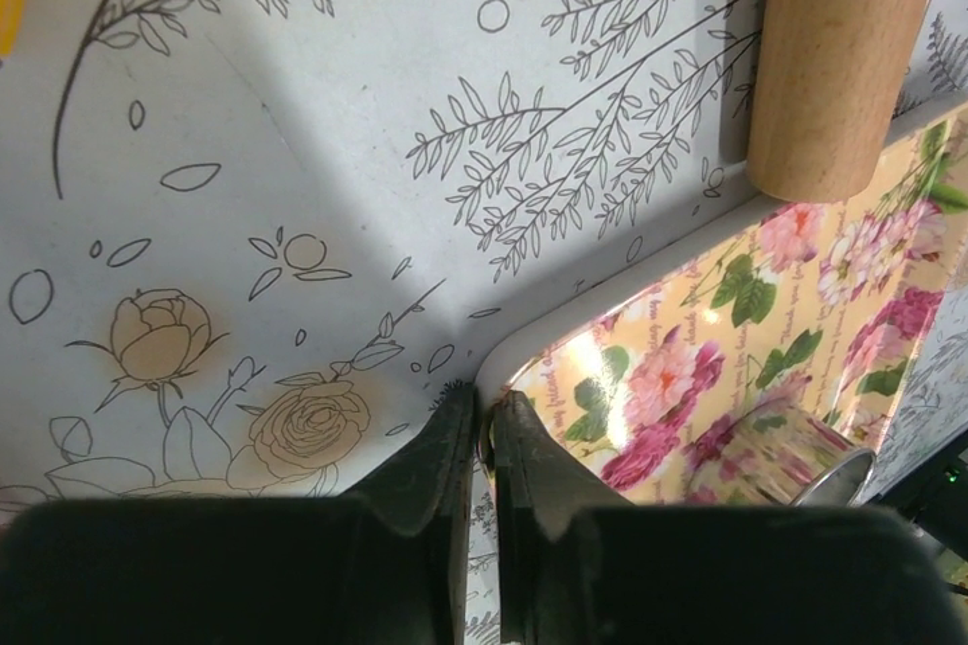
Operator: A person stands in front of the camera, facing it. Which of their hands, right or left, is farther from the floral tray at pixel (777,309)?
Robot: right
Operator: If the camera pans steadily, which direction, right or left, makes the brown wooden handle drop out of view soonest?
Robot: left
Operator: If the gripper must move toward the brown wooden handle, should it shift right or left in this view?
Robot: right
